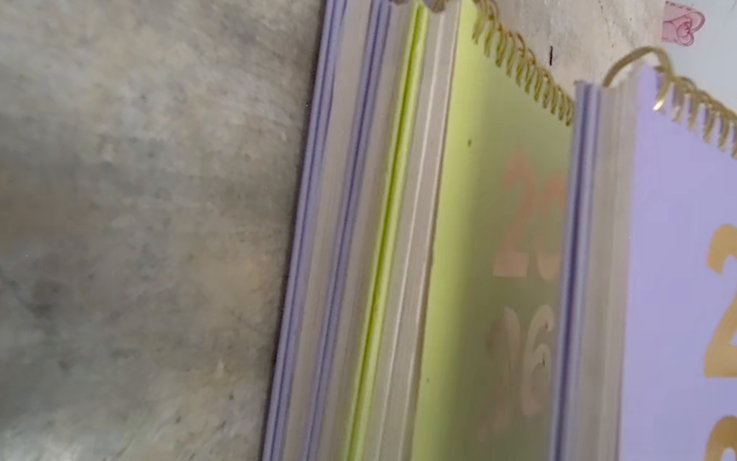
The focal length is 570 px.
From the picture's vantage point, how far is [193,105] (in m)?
0.12

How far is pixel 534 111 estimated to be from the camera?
6.92 inches

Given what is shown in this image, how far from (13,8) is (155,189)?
38mm

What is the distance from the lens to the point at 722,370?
0.456 feet

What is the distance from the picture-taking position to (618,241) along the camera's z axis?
4.59 inches

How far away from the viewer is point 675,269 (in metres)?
0.13

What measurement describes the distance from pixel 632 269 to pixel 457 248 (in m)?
0.04

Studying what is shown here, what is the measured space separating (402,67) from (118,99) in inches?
2.35

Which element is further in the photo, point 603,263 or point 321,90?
point 321,90

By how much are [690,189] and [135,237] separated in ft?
0.40

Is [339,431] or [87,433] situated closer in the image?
[87,433]

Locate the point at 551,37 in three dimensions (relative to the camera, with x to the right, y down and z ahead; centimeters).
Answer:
(10.0, -9.9, 30.6)

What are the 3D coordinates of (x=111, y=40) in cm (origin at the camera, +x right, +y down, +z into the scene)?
(-4.6, -3.2, 10.4)

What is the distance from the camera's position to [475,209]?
143 mm

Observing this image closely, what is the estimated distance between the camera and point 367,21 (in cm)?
14.1

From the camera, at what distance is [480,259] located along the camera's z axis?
0.485ft

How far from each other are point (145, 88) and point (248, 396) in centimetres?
7.2

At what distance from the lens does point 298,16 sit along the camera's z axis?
0.468ft

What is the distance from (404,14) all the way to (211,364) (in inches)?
3.46

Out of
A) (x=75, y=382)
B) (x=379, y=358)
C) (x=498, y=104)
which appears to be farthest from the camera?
(x=498, y=104)

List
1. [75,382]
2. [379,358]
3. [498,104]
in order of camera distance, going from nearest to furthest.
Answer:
[75,382], [379,358], [498,104]

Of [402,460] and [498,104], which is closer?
[402,460]

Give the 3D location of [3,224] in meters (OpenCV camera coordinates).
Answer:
(-0.058, -0.001, 0.094)
